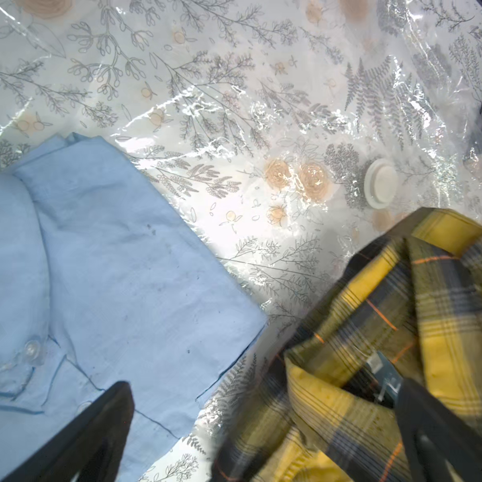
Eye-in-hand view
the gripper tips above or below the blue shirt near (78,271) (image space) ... below
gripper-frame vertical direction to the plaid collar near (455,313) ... down
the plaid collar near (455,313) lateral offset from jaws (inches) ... 5.1 to the right
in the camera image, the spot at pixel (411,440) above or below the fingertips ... below
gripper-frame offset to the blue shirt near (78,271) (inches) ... 5.6 to the left, 1.2 down and 4.6 forward
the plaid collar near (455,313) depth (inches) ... 7.0
